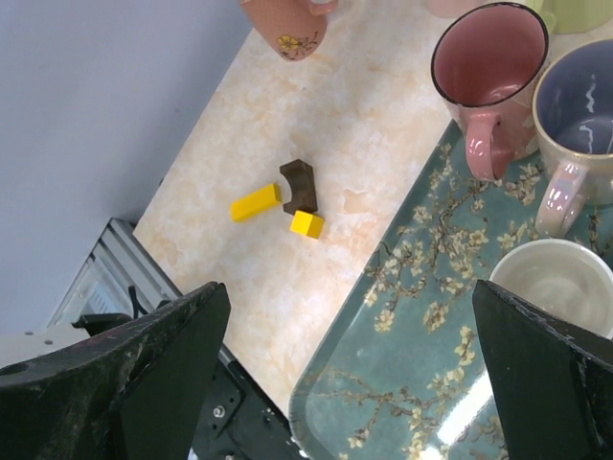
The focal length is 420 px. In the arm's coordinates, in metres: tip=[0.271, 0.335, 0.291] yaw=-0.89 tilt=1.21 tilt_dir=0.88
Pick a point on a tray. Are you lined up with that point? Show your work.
Tray: at (393, 400)
Spot straight below the gripper: (486, 331)
Gap right in the picture ≈ -0.095 m
Gap up in the picture ≈ -0.063 m
Picture right, in the arm's axes = (cos(yaw), sin(yaw)) = (cos(-0.89), sin(-0.89)) = (0.629, -0.777)
Picture up, in the arm's axes = (-sin(yaw), cos(yaw)) = (0.777, 0.629)
Move = gap right × picture right + gap up × picture up = -0.095 × (0.629, -0.777) + (-0.063) × (0.777, 0.629) = (-0.109, 0.034) m
Goal = tip + move = (0.271, 0.335) + (-0.109, 0.034) = (0.162, 0.369) m
Distance to move = √((-0.109)² + 0.034²) = 0.114 m
Lined up (within 0.02 m)? 0.114 ≥ 0.02, so no
